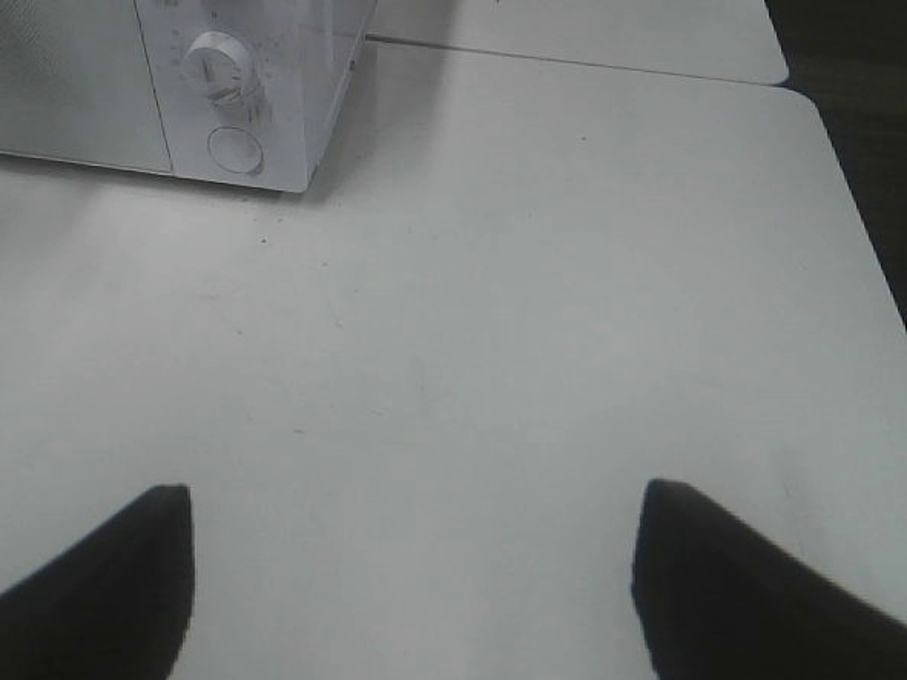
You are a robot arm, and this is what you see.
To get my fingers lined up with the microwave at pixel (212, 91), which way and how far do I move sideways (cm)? Left 11.2 cm
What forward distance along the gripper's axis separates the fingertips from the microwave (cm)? About 38.0 cm
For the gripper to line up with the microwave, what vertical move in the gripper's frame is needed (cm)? Up 4.7 cm
